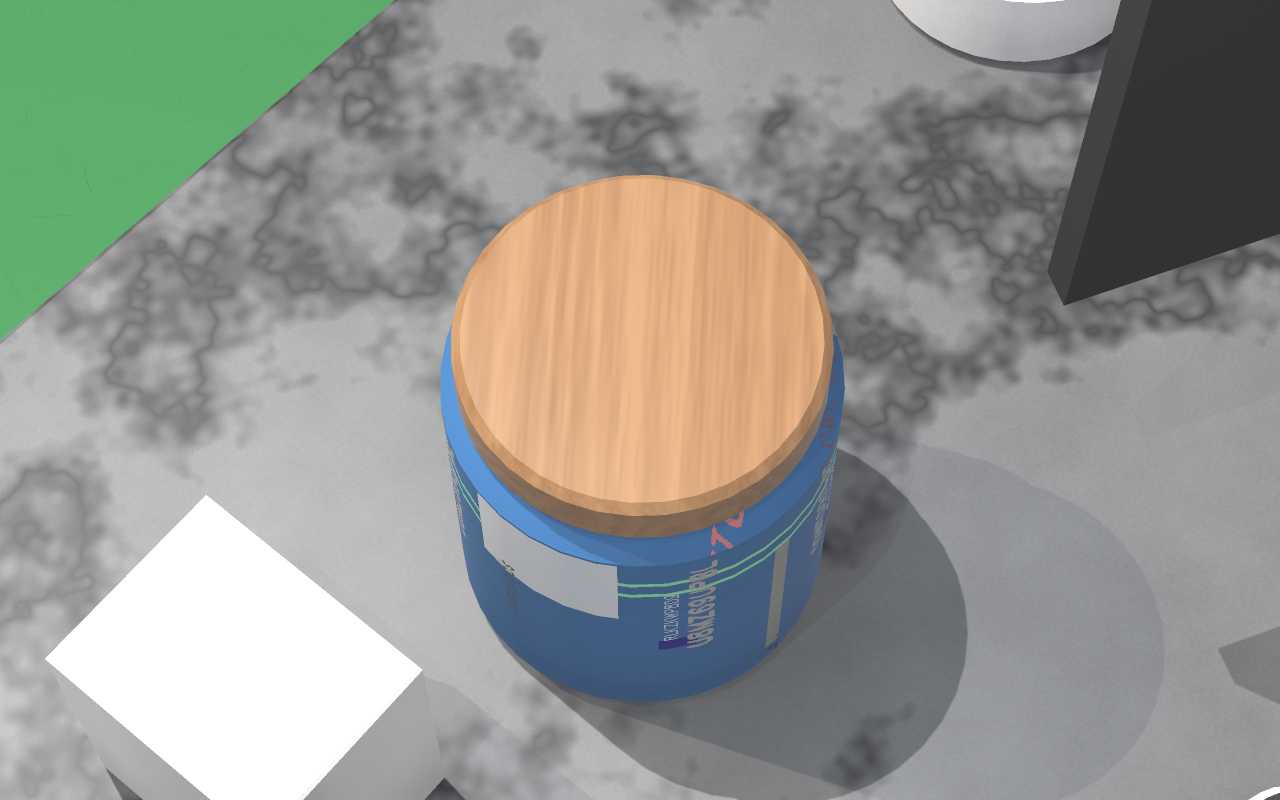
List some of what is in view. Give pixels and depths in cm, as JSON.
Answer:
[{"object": "jar", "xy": [642, 435], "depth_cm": 55.8}]

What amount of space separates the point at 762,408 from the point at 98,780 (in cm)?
18.9

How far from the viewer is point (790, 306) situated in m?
0.570

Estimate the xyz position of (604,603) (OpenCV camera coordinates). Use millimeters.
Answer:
(-8, 43, 587)

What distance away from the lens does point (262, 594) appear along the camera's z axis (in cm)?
58.1

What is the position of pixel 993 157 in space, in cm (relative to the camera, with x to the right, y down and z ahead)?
(9.0, -6.2, 71.1)

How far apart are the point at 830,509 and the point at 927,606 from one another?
1.32 inches

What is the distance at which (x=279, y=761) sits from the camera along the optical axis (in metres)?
0.565

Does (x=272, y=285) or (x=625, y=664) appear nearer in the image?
(x=625, y=664)

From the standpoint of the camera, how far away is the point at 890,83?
72.1 centimetres

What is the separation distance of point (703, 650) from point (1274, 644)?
5.50 inches

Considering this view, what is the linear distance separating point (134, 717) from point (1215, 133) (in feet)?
0.808

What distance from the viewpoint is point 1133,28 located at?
0.458 metres

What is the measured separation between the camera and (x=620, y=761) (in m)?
0.641

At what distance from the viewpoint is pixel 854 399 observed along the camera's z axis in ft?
2.234

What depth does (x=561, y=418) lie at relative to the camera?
55.9 cm

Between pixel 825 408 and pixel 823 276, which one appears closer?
pixel 825 408

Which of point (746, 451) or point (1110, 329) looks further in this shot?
point (1110, 329)
